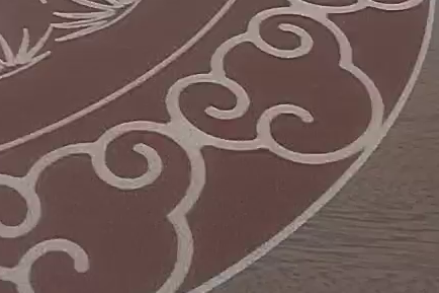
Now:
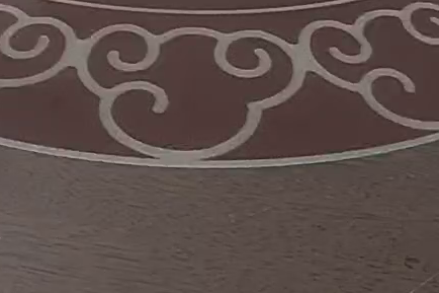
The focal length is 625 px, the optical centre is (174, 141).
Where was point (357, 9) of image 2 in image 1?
[37, 150]
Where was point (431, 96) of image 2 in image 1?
[110, 274]
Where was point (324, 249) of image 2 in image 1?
out of view
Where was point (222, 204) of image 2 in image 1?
out of view
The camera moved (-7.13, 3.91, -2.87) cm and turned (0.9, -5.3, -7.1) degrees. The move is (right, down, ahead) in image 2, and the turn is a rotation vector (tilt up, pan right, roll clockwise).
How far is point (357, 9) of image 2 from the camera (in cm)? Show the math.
Same point in image 1: (37, 150)
Lens distortion: too large to triangulate
Depth by eye ≈ 17.2 cm
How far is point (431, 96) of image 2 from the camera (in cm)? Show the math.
Same point in image 1: (110, 274)
Lens distortion: too large to triangulate
Depth by eye ≈ 15.2 cm
